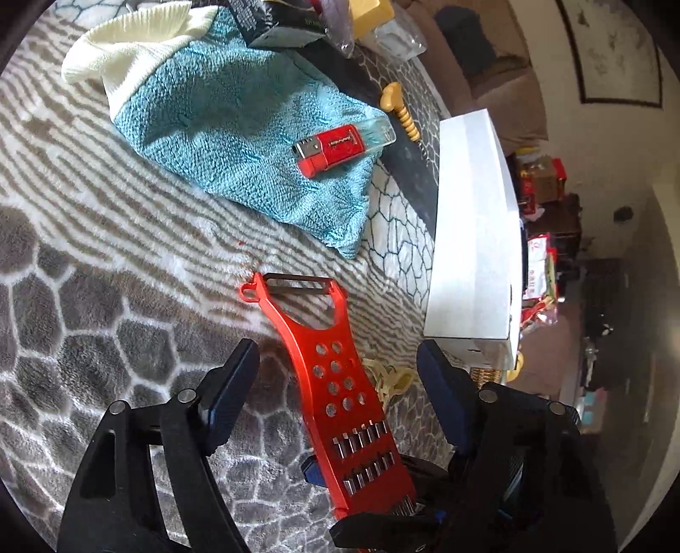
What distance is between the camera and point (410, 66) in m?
0.333

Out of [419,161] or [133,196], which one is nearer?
[133,196]

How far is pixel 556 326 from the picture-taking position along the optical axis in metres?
1.417

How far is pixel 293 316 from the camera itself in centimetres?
14.3

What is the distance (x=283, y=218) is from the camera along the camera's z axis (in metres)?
0.125

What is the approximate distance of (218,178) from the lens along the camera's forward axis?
0.323 feet

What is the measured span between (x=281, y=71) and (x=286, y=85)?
11 mm

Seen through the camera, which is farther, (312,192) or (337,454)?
(312,192)

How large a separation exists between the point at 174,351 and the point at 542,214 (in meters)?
2.763

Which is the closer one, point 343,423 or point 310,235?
point 343,423

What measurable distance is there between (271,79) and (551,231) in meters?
2.692

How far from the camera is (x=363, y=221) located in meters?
0.170

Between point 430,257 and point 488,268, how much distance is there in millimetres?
74

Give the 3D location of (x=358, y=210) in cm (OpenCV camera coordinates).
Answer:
(1.3, -4.2, 17.1)

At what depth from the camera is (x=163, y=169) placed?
0.290ft

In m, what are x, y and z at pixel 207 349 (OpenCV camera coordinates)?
(-0.059, 0.034, 0.104)

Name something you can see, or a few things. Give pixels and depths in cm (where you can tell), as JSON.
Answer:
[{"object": "yellow-handled corkscrew", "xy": [398, 106], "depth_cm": 24.7}, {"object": "red lighter", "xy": [335, 149], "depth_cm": 14.1}, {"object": "black box", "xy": [281, 21]}, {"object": "teal towel", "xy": [238, 135], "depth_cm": 10.9}, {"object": "peeler blade", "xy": [335, 382], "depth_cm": 10.8}, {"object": "white box", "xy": [471, 238], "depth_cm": 28.5}]

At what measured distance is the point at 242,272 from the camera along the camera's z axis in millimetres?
119
